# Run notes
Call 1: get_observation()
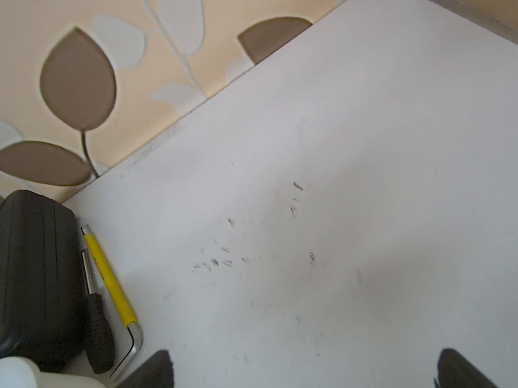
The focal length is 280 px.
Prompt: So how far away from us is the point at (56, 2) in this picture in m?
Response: 0.320 m

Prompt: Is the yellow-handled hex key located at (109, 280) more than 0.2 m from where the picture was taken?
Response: Yes

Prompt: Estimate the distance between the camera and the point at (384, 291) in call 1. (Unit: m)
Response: 0.176 m

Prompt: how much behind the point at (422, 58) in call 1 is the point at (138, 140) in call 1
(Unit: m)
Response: 0.168 m

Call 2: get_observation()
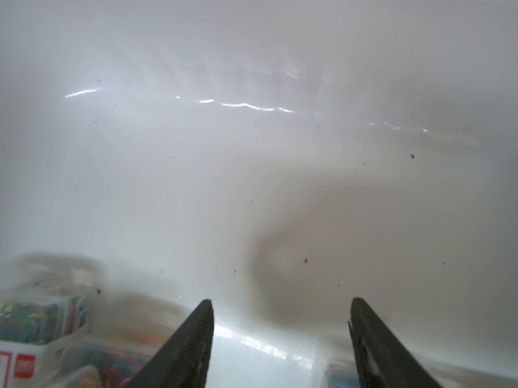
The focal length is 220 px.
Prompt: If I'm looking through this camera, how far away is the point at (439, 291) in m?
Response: 0.112 m

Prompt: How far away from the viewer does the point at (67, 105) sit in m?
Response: 0.141 m

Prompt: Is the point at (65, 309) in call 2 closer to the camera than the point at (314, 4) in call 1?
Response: Yes

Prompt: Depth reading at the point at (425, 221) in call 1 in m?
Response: 0.185 m

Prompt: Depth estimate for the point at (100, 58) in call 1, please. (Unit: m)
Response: 0.359 m

